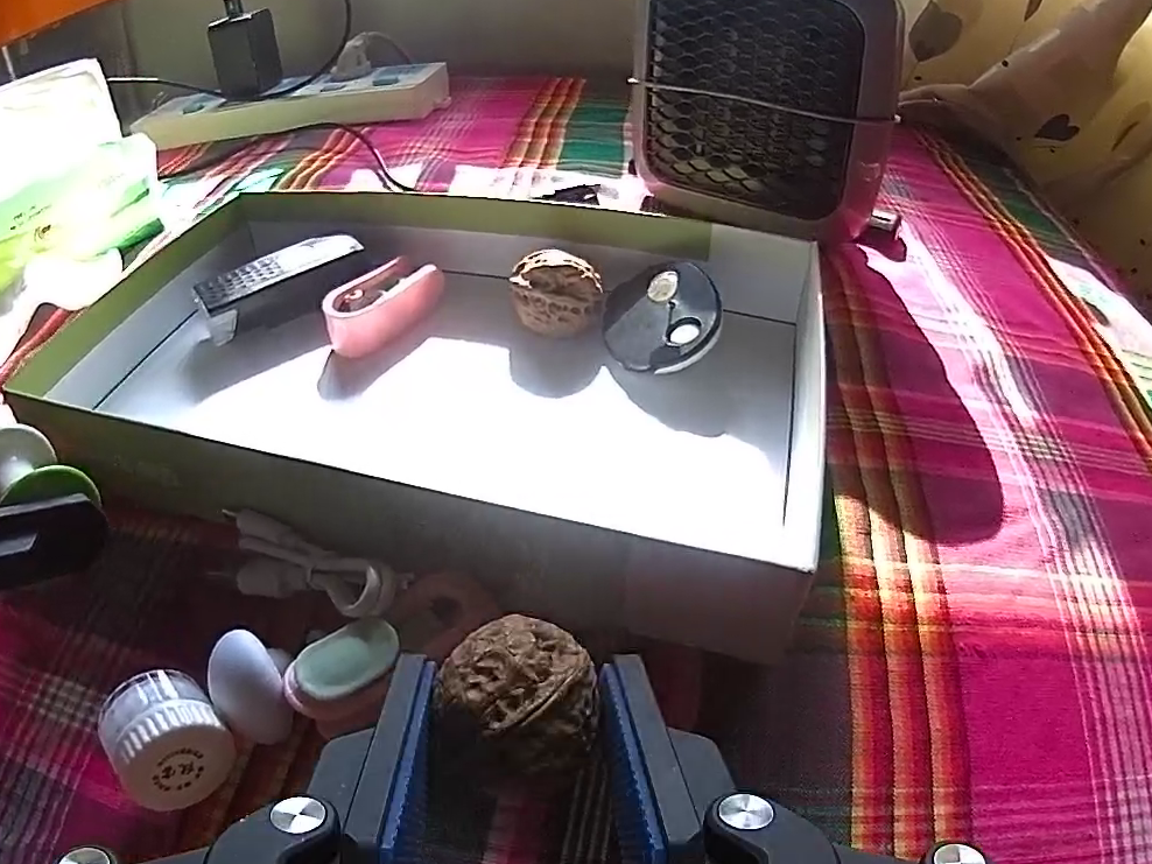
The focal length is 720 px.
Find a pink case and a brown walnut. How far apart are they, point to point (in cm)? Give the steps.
Pink case: at (343, 678), depth ≈ 13.8 cm
Brown walnut: at (518, 697), depth ≈ 10.5 cm
Gap in the image plane ≈ 3.5 cm
Depth gap = 13.8 - 10.5 = 3.3 cm
Straight-line distance = √(gap in the image plane² + depth gap²) = √(3.5² + 3.3²) = 4.8 cm
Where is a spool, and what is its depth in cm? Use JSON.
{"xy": [22, 468], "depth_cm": 15.2}
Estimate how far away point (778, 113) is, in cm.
24.6
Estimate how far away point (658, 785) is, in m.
0.083
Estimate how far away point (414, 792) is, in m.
0.090
